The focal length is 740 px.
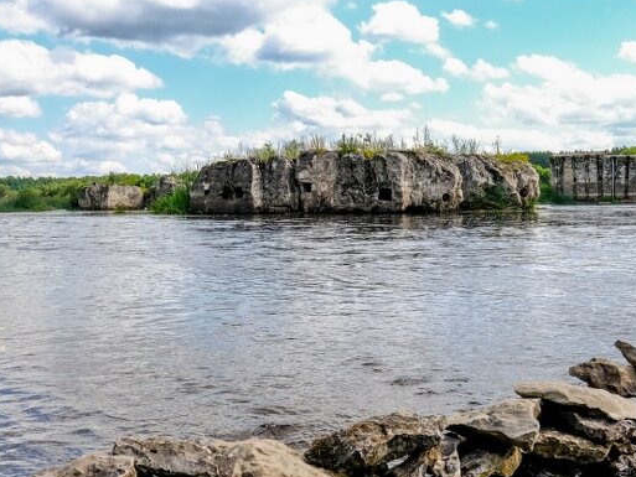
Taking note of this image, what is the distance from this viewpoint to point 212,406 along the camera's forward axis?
23.2 ft

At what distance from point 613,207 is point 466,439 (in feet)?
202

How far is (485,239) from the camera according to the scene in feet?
92.0

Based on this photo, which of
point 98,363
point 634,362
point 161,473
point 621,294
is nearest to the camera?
point 161,473

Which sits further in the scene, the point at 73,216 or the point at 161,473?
the point at 73,216

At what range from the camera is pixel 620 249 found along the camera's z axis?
23066 millimetres

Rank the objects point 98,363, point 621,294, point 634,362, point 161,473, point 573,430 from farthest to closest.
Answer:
point 621,294
point 98,363
point 634,362
point 573,430
point 161,473

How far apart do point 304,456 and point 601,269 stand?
14526mm

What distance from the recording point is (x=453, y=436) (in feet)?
17.7

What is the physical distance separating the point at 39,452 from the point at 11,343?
4503 millimetres

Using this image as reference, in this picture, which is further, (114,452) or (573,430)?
(573,430)

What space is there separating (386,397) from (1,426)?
3587 mm

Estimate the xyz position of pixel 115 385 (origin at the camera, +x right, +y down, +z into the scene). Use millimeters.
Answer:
(-2134, 1569, 7681)

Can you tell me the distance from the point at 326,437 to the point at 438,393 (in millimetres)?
2548

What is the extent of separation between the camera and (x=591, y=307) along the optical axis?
1254cm

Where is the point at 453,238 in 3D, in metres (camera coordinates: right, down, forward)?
(5.30, 0.05, 29.08)

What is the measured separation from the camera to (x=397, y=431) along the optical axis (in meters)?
5.12

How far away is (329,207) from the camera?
5387 cm

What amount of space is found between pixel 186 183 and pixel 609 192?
4495 centimetres

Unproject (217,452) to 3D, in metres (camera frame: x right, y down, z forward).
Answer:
(-0.67, 1.43, 4.84)

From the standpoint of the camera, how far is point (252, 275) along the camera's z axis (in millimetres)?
17232

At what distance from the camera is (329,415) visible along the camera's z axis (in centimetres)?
681
